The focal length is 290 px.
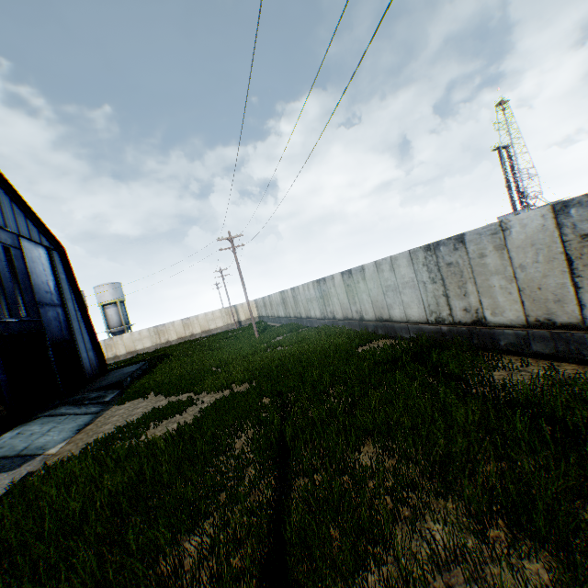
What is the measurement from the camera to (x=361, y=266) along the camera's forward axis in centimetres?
1485

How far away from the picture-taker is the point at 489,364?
764 centimetres

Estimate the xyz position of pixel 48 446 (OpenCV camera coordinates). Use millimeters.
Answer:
(-9300, 5754, 11125)

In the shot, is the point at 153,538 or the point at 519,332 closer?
the point at 153,538

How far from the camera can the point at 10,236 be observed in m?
17.2

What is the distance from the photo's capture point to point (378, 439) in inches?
225

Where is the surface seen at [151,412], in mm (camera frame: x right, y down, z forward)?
(-5869, 4850, 12078)

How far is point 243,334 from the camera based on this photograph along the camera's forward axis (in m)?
31.2

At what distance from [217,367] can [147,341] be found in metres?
32.4

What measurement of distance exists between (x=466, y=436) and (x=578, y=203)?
5.41m

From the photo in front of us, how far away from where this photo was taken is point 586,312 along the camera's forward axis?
21.4ft

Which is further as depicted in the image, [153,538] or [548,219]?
[548,219]

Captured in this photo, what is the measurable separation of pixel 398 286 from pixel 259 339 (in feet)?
46.6

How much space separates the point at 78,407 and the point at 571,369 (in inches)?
803

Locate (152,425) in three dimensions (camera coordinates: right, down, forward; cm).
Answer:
(-514, 481, 1072)

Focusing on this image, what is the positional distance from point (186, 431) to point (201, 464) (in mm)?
2318

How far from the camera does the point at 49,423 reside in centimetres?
1336

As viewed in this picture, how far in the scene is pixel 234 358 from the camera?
60.2ft

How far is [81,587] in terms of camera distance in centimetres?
376

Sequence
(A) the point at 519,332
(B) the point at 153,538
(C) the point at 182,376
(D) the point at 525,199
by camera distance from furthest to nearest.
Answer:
(D) the point at 525,199, (C) the point at 182,376, (A) the point at 519,332, (B) the point at 153,538

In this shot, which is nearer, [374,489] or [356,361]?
[374,489]

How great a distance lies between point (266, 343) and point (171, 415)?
38.3ft

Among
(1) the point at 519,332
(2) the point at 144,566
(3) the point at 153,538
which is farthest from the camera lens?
(1) the point at 519,332
